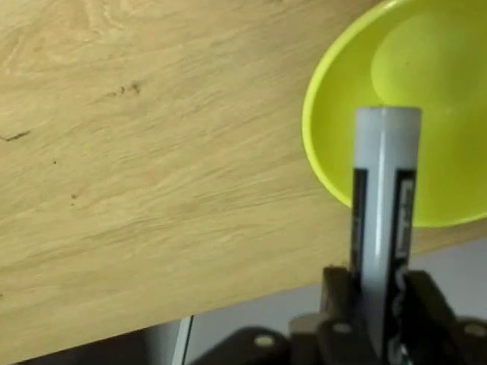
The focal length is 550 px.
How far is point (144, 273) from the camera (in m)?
0.557
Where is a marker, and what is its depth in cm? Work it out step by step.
Position in the image: (387, 125)
Edges: (351, 235), (410, 237)
Size in pixels = √((410 - 351)² + (237 - 235)²) = 59 px
Physical size ≈ 1.6 cm
Distance = focal length · physical size / size in pixels = 550 · 1.6 / 59 = 14.9 cm
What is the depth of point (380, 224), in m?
0.152
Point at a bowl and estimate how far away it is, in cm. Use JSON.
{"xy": [476, 52], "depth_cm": 35.8}
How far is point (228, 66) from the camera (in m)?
0.394
